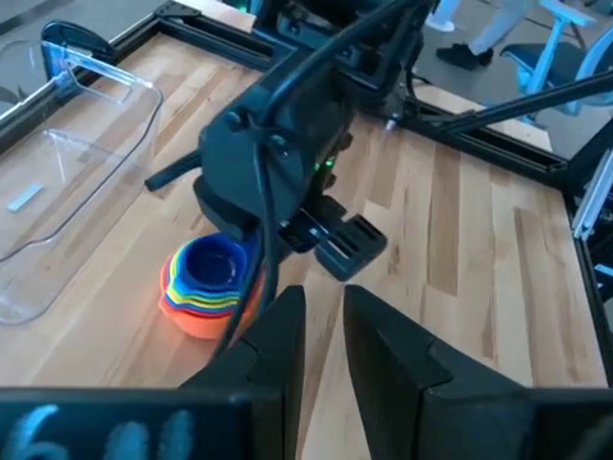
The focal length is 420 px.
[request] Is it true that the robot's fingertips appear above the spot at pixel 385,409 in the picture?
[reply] yes
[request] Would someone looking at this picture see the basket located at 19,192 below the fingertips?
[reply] no
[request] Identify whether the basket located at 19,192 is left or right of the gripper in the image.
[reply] left
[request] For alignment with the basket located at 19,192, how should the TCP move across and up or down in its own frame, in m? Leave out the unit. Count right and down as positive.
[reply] (-0.295, 0.050)
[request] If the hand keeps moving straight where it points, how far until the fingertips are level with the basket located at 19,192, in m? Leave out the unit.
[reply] 0.322
